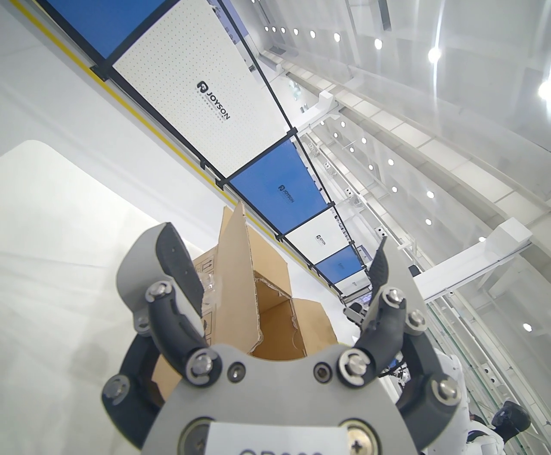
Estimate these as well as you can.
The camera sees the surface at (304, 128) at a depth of 10.07 meters.
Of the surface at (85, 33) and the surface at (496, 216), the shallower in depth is the surface at (85, 33).
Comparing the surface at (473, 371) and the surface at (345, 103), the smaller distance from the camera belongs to the surface at (473, 371).
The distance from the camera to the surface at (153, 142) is 1.74 meters.
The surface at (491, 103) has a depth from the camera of 5.22 meters.
